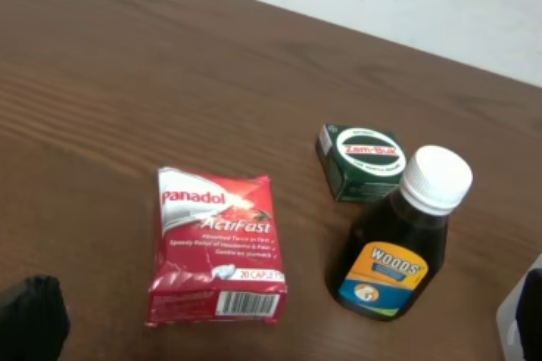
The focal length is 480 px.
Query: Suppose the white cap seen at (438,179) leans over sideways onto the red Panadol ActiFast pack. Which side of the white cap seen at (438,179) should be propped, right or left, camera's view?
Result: Left
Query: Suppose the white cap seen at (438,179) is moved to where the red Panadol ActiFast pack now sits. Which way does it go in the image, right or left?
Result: Left
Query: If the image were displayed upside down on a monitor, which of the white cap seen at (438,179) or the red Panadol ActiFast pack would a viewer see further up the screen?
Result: The red Panadol ActiFast pack
